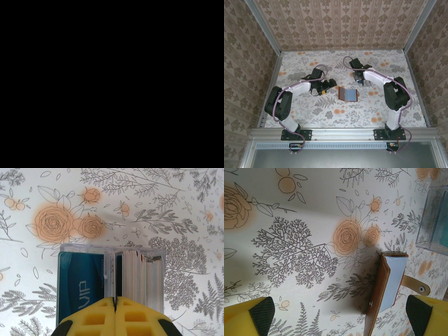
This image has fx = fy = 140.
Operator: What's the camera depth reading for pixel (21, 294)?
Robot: approximately 14.1 centimeters
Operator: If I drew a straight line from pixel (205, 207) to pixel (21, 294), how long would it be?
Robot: approximately 28.2 centimeters
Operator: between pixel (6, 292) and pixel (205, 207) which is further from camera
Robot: pixel (205, 207)
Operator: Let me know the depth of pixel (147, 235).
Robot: approximately 18.6 centimeters
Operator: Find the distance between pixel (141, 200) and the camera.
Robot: approximately 18.7 centimeters
